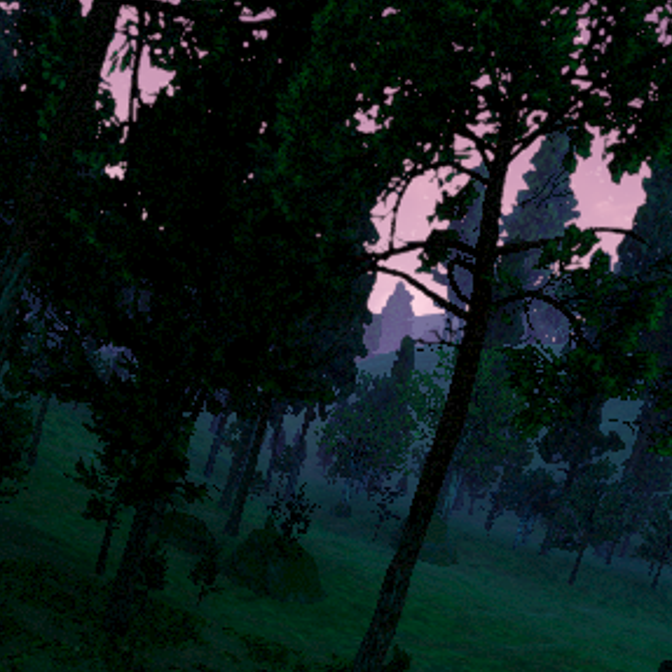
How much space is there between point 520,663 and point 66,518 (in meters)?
32.0

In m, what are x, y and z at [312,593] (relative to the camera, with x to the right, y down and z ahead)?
(-1.47, 17.44, 48.62)

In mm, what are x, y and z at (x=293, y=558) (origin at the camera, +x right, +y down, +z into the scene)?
(-2891, 15753, 51118)

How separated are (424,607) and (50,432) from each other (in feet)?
140

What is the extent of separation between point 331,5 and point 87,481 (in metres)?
27.8

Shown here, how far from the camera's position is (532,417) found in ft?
59.9

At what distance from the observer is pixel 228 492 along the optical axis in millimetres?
72443

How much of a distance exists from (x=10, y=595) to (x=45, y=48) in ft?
62.3

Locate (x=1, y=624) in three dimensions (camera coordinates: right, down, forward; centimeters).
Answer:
(-1152, 984, 2317)

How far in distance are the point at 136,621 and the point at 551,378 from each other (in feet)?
73.2

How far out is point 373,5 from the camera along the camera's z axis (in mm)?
20006

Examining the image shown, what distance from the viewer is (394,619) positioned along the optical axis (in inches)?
755

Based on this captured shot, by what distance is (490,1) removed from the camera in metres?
15.3

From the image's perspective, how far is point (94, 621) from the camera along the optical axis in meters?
27.8

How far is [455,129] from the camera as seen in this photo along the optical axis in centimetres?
1929

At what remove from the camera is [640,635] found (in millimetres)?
70364

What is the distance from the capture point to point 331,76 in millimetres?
16863
